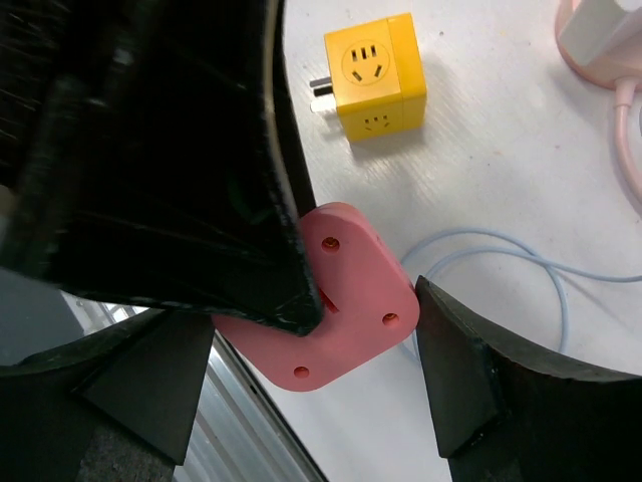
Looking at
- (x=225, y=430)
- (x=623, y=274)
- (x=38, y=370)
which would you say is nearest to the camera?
(x=38, y=370)

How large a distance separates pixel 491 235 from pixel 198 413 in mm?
263

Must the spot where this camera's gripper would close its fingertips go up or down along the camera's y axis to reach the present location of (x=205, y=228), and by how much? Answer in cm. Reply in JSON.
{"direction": "up", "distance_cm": 2.1}

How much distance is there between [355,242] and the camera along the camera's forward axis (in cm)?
12.7

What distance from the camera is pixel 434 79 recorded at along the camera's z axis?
30.3cm

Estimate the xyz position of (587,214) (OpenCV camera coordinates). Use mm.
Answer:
(181, -17, 274)

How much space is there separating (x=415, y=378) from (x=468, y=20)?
27.4 cm

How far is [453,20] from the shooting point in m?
0.30

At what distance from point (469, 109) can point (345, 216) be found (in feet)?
0.71

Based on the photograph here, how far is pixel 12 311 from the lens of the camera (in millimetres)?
351

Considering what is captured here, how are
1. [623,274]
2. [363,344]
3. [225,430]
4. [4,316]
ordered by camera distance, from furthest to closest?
[4,316] > [225,430] > [623,274] > [363,344]

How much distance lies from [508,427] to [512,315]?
0.23m

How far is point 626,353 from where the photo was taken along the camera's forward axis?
26.1cm

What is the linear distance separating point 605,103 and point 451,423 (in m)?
0.28

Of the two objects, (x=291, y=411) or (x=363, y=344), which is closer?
(x=363, y=344)

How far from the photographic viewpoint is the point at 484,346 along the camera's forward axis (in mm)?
83

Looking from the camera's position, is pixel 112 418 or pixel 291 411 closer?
pixel 112 418

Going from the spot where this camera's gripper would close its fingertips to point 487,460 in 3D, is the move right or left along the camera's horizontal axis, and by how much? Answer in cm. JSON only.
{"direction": "right", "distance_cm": 3.7}

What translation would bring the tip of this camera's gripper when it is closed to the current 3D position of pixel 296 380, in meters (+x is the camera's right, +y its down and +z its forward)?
(-0.007, 0.035, -0.001)

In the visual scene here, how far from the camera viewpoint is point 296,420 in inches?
11.70

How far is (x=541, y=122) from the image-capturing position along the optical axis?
28.6 centimetres

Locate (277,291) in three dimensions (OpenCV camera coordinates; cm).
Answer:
(-1.5, 1.5, 11.5)

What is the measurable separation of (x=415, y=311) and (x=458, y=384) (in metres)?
0.04

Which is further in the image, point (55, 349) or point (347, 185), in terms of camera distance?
point (347, 185)

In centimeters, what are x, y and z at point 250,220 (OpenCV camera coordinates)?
(-2.0, -0.5, 9.9)

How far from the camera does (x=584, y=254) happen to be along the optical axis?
0.27 meters

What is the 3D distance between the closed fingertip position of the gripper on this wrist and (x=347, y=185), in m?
0.17
